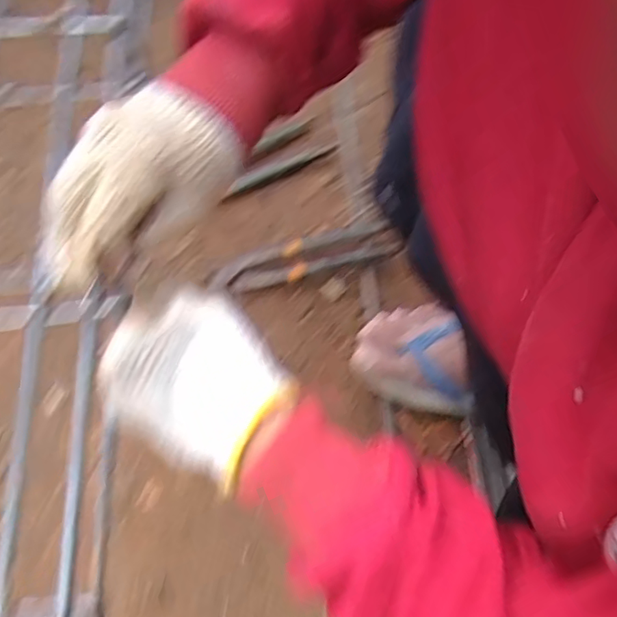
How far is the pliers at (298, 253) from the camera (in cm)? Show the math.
Opposite edges: (210, 288), (394, 237)
Actual span across the line of sight ≈ 22.0 cm
Apparent span = sqrt((394 - 210)^2 + (288 - 237)^2) = 191 px
Focal length ≈ 530 px
Distance = focal length * actual span / apparent span = 530 * 22.0 / 191 = 61.0 cm
